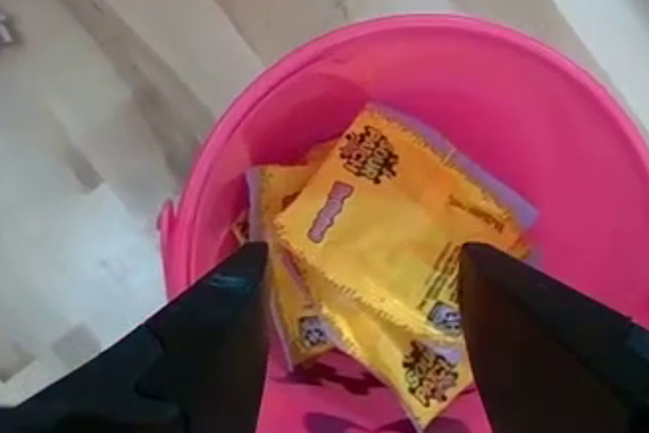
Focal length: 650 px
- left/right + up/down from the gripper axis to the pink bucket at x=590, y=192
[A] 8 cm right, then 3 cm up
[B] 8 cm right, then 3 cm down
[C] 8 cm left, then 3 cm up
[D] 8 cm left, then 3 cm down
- [B]
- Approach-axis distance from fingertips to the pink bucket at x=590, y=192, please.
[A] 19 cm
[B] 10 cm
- [B]
